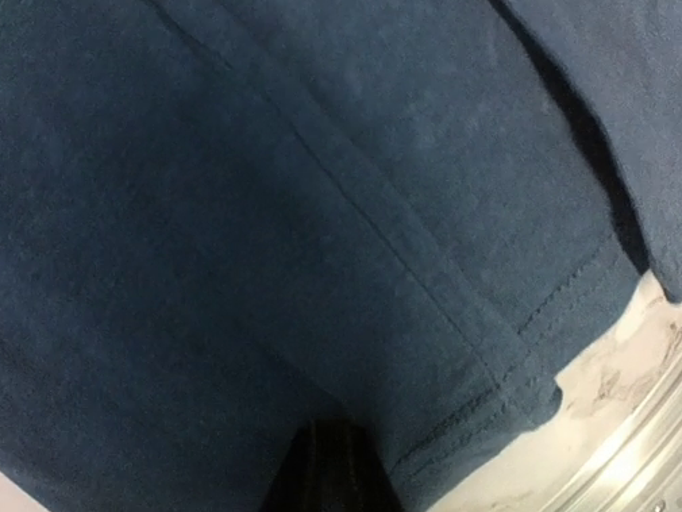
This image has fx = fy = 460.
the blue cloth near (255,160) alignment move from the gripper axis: Left by 0.6 in, up by 2.4 in.
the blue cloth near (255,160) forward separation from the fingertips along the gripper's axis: 0.6 in.
